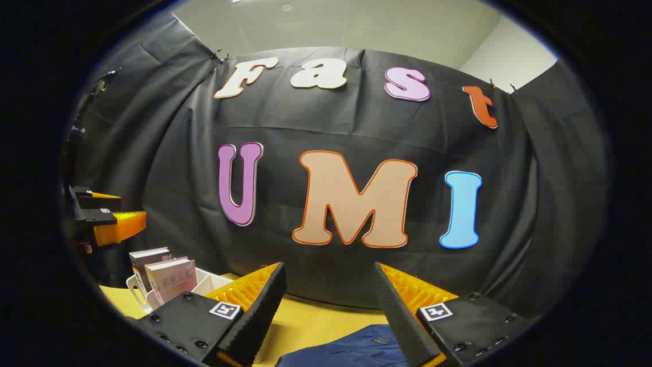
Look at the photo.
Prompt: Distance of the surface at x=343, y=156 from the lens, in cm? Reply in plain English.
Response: From the lens, the surface at x=343, y=156 is about 52.4 cm away.

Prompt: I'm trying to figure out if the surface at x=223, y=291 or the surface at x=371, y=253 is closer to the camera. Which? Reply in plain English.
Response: The surface at x=223, y=291 and the surface at x=371, y=253 differ in depth, and the closer of them is the surface at x=223, y=291.

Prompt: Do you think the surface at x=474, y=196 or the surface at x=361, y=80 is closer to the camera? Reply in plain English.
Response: Comparing the surface at x=474, y=196 with the surface at x=361, y=80, the nearer to the camera is the surface at x=474, y=196.

